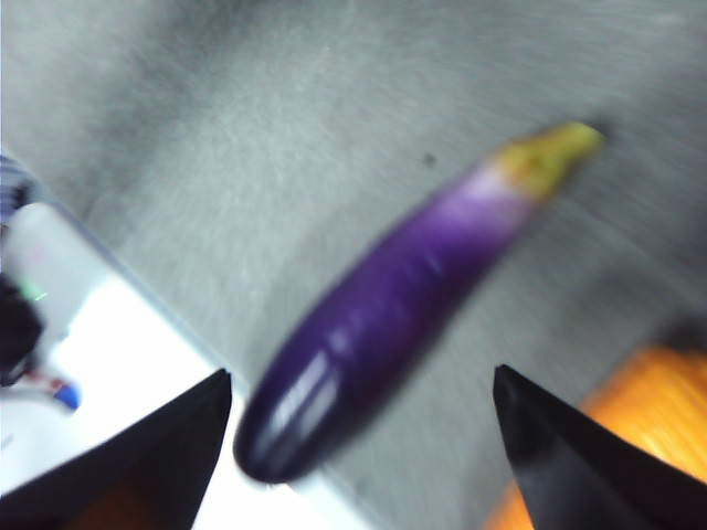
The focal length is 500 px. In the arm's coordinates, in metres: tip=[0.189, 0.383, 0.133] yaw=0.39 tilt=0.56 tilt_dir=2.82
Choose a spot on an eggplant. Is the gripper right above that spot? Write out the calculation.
Eggplant: pixel (398, 304)
Where the gripper would land: (465, 330)
Offset right in the picture: about -0.022 m
Offset up in the picture: about 0.012 m
Picture right, in the arm's axes = (cos(yaw), sin(yaw)) = (cos(0.39), sin(0.39)) = (0.925, 0.380)
Picture up, in the arm's axes = (-sin(yaw), cos(yaw)) = (-0.380, 0.925)
Move = offset right * picture right + offset up * picture up = -0.022 * (0.925, 0.380) + 0.012 * (-0.380, 0.925) = (-0.025, 0.003) m
New position = tip + move = (0.189, 0.383) + (-0.025, 0.003) = (0.164, 0.386) m
Length of the move = sqrt((-0.025)^2 + 0.003^2) = 0.025 m
Lined up (within 0.02 m)? 0.025 >= 0.02, so no
